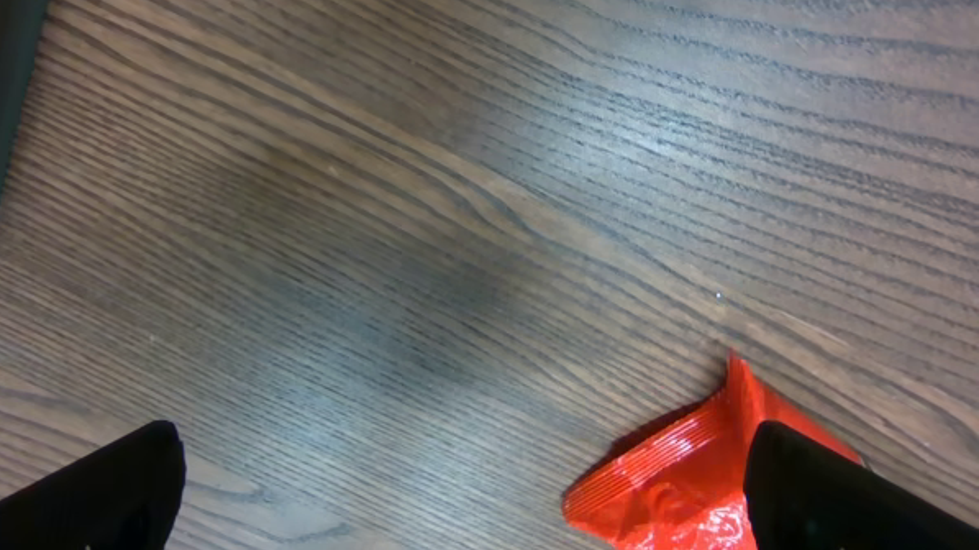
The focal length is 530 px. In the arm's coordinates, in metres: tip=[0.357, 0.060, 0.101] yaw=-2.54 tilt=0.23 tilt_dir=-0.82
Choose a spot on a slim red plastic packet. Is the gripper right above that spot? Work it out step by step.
Slim red plastic packet: at (660, 501)
Going straight down, the gripper lands at: (464, 287)
Error right in the picture ≈ 0.082 m
Error up in the picture ≈ -0.090 m
Picture right, in the arm's axes = (cos(yaw), sin(yaw)) = (cos(-2.54), sin(-2.54)) = (-0.824, -0.566)
Picture up, in the arm's axes = (-sin(yaw), cos(yaw)) = (0.566, -0.824)
Move = error right * picture right + error up * picture up = 0.082 * (-0.824, -0.566) + (-0.090) * (0.566, -0.824) = (-0.119, 0.028) m
Target = tip + move = (0.357, 0.060) + (-0.119, 0.028) = (0.238, 0.088) m
Distance to move = sqrt((-0.119)^2 + 0.028^2) = 0.122 m
Lined up (within 0.02 m)? 0.122 >= 0.02, so no
